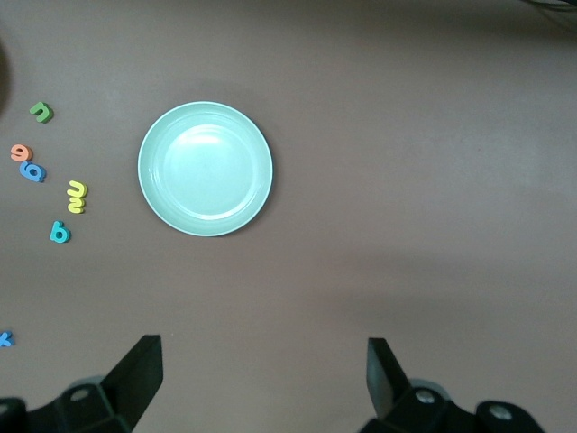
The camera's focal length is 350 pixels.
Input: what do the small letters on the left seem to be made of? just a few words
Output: looks like plastic or foam
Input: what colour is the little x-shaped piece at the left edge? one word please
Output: blue
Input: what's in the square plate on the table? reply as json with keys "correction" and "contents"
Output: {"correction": "the plate is round, not square", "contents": "nothing, it's empty"}
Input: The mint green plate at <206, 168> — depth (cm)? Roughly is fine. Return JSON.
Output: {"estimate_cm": 54}
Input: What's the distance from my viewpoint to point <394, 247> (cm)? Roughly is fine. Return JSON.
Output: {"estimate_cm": 57}
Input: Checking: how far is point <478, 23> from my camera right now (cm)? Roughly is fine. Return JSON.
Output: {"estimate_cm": 52}
